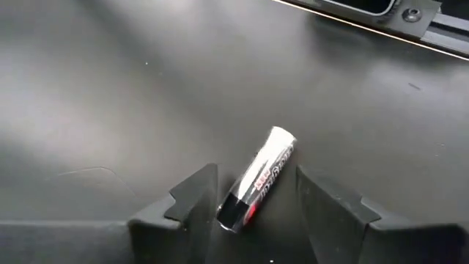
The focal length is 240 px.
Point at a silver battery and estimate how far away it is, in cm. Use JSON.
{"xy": [261, 178], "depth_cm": 10.2}
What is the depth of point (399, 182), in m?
0.095
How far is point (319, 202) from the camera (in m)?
0.081
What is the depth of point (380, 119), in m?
0.104
